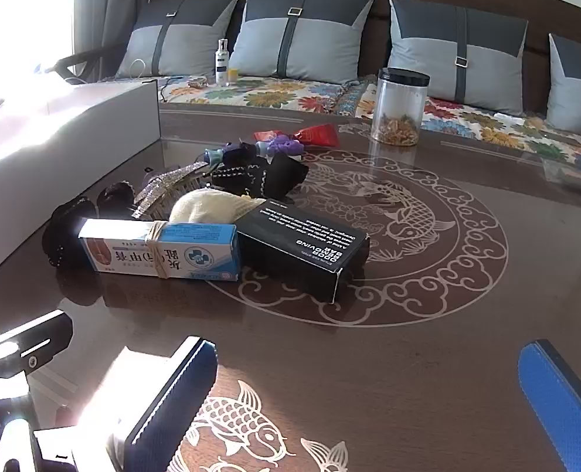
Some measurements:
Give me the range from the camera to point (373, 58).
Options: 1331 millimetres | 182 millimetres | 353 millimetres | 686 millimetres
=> 1331 millimetres
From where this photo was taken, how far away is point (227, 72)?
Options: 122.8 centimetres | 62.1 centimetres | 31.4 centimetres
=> 122.8 centimetres
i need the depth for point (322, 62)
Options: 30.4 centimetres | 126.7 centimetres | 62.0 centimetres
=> 126.7 centimetres
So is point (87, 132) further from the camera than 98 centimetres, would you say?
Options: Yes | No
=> No
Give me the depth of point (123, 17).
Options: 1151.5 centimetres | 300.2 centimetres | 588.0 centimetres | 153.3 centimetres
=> 153.3 centimetres
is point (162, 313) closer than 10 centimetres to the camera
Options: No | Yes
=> No
